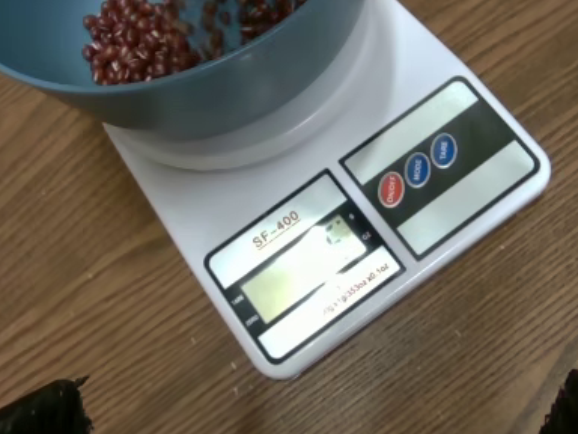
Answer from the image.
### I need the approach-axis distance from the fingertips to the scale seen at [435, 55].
16.6 centimetres.

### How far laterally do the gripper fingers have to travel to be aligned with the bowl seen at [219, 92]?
3.3 centimetres left.

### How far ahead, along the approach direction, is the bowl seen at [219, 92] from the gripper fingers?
8.8 centimetres.

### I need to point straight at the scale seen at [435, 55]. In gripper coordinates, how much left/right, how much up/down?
5.1 centimetres right and 4.9 centimetres up.

